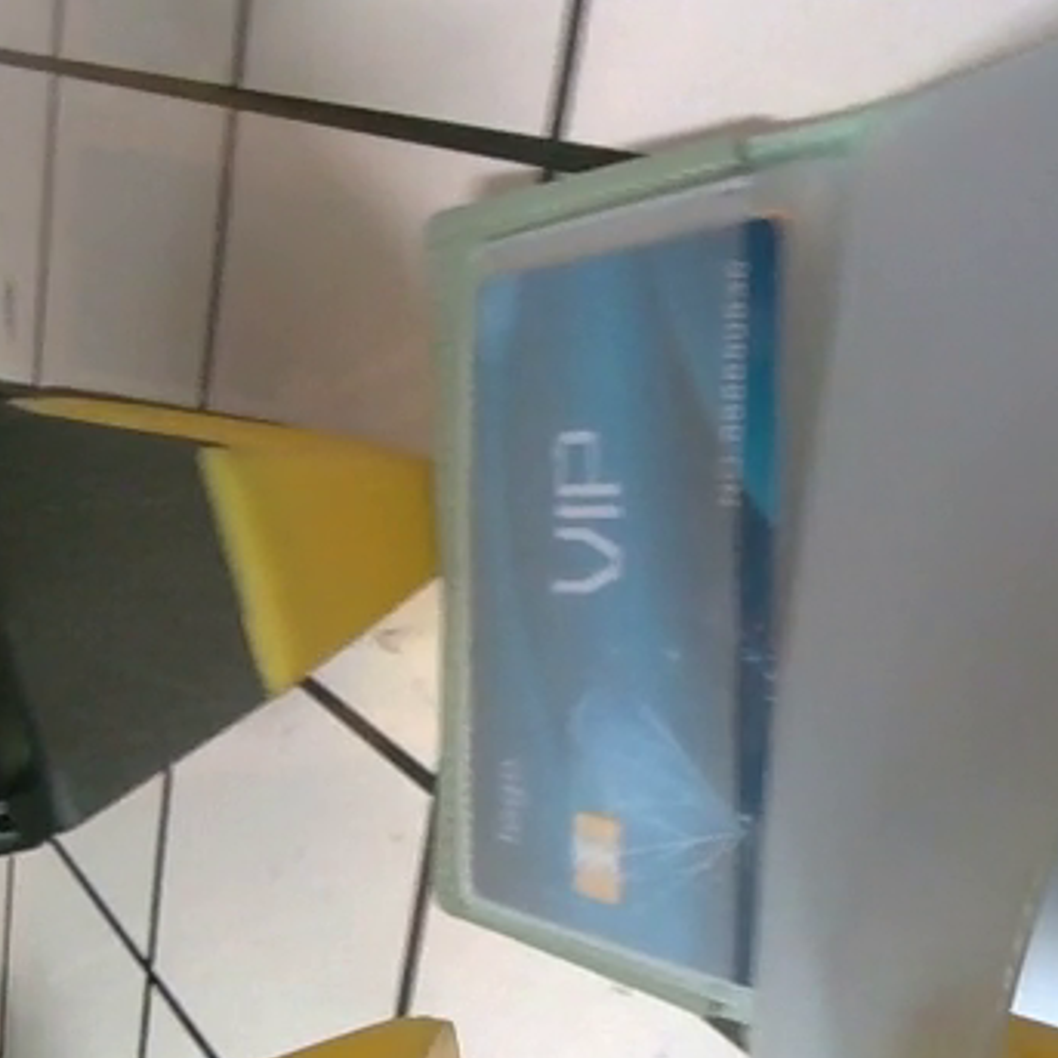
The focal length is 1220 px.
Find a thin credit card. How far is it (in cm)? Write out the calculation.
Position in the image: (624, 368)
Opposite edges: (613, 945), (630, 248)
Span in the image = sqrt((630 - 613)^2 + (945 - 248)^2) = 697 px
Physical span ≈ 8.7 cm
Distance = focal length * physical span / span in the image = 1220 * 8.7 / 697 = 15.2 cm
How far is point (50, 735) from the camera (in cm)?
16.5
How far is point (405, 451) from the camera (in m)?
0.200
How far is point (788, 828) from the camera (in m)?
0.130
